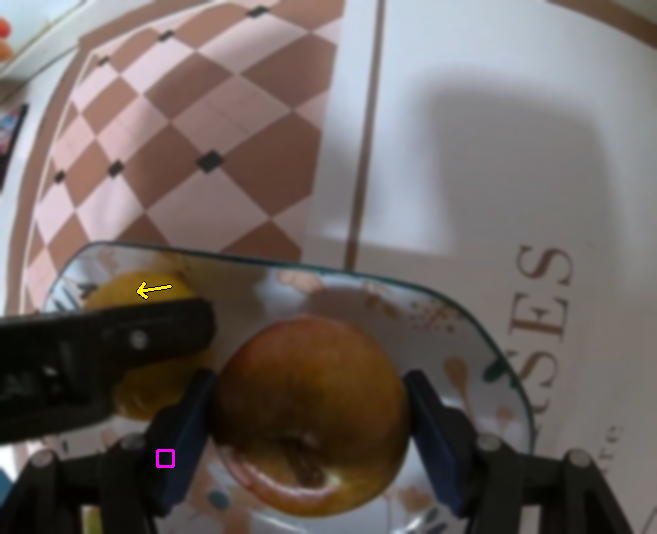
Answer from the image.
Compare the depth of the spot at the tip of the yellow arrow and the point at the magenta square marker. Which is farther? That's the spot at the tip of the yellow arrow.
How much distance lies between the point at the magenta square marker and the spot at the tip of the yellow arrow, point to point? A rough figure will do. ~8 centimeters
